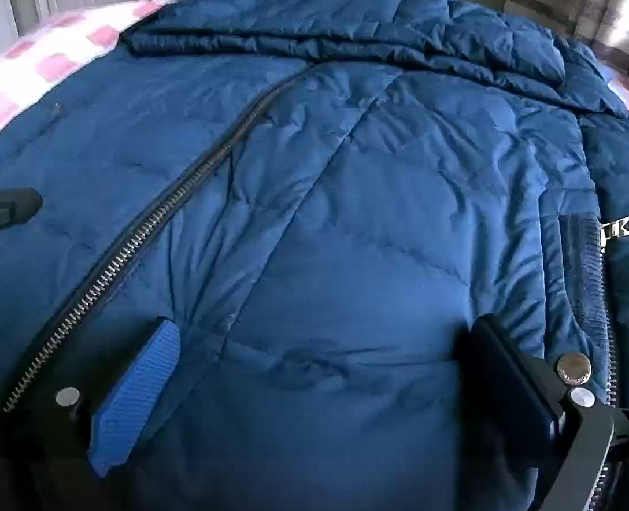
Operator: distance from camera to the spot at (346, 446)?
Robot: Looks like 89 mm.
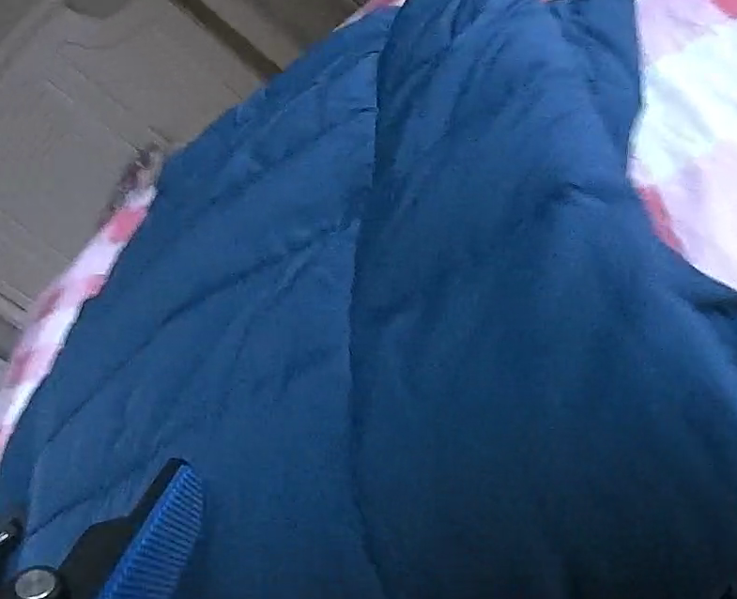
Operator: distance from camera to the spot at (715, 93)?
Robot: Looks like 158 mm.
